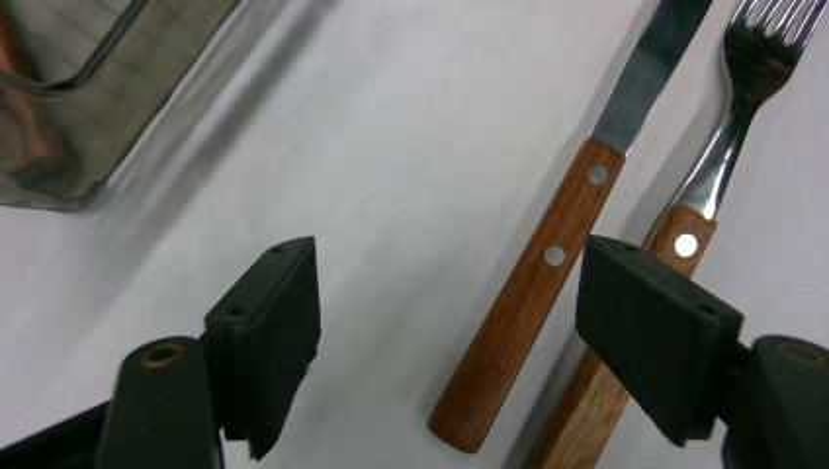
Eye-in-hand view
> Any idea how wide the wooden handle at pixel column 468, row 407 is?
I'd estimate 1.4 cm.
> Need the wooden handle at pixel column 468, row 407's length.
It's about 9.8 cm long.
> How far does the camera sit from the wooden handle at pixel column 468, row 407?
Roughly 12.1 cm from the viewpoint.
> Estimate the distance that separates the fork at pixel column 769, row 30 and the wooden handle at pixel column 468, row 407.
Somewhere around 15.0 cm.
